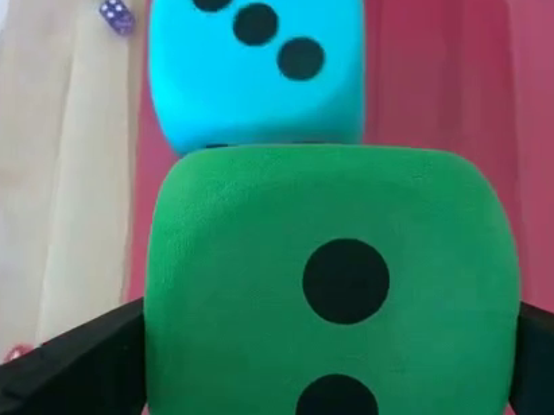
Q1. State whether the fingertips appear to the right or left of the tiny purple die at (115, 12) in the image.
A) right
B) left
A1. A

Q2. Imagine someone sliding the teal die at (256, 59) over to the tiny purple die at (115, 12). Right or left, in the image?
A) right
B) left
A2. B

Q3. which direction does the tiny purple die at (115, 12) need to be dragged to reach the green die at (330, 301), right or left?
A) left
B) right
A3. B

Q4. Tell me: is the green die at (330, 301) closer to or farther from the camera than the tiny purple die at (115, 12)?
A) closer
B) farther
A4. A

Q5. Will the fingertips go beyond the teal die at (256, 59) if the gripper is pushed forward 1.3 inches?
A) Yes
B) No
A5. B

Q6. To place the green die at (330, 301) at the tiny purple die at (115, 12), would a person move it down or up in the picture?
A) up
B) down
A6. A

